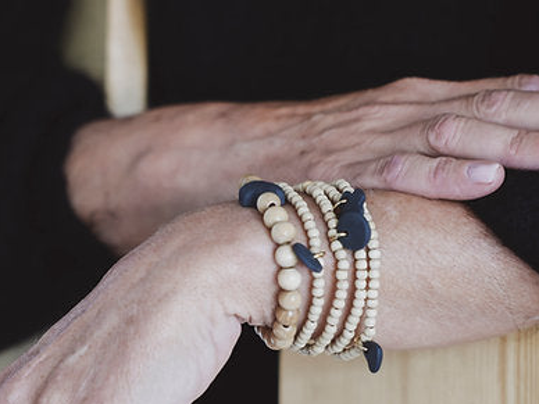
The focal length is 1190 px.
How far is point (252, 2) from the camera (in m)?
0.575
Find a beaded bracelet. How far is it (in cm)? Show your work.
Position in the image: (289, 279)
Edges: (300, 183), (345, 358)
Span in the image = sqrt((345 - 300)^2 + (358 - 183)^2) = 181 px
Real span ≈ 6.6 cm
Depth = focal length * real span / span in the image = 1190 * 6.6 / 181 = 43.4 cm
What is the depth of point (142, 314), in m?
0.422
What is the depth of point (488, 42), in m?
0.513
